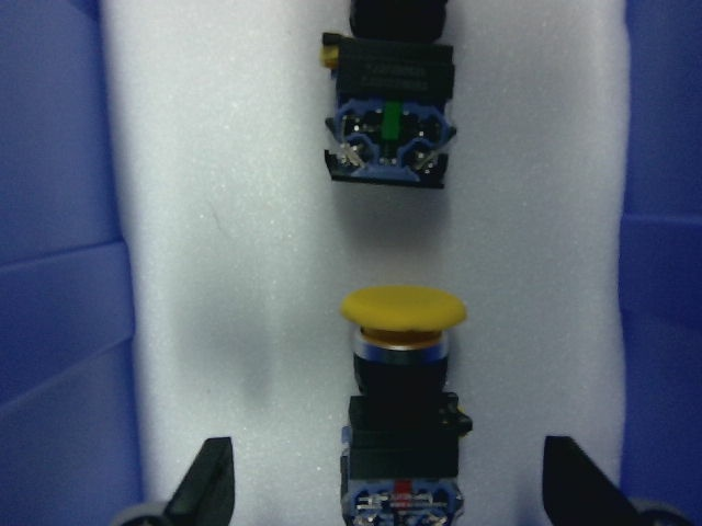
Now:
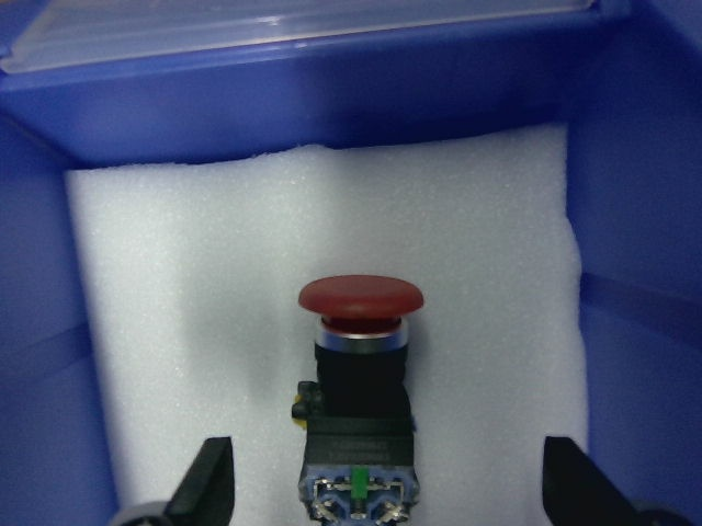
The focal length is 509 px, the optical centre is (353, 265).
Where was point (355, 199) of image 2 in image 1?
out of view
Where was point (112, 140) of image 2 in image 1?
out of view
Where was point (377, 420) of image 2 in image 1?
[417, 45]
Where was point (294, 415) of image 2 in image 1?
[323, 42]
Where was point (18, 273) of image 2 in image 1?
out of view
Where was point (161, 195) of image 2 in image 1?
out of view
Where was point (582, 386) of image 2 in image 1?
[626, 82]
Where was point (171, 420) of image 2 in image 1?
[176, 98]
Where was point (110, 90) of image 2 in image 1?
out of view
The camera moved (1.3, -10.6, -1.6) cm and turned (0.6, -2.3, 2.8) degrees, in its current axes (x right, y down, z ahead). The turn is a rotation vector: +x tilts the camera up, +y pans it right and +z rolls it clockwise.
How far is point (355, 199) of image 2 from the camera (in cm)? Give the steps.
In image 1: out of view, so can't triangulate
Depth by eye ~ 17.5 cm
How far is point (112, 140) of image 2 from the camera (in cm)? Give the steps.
In image 1: out of view, so can't triangulate
Depth by eye ~ 16.4 cm
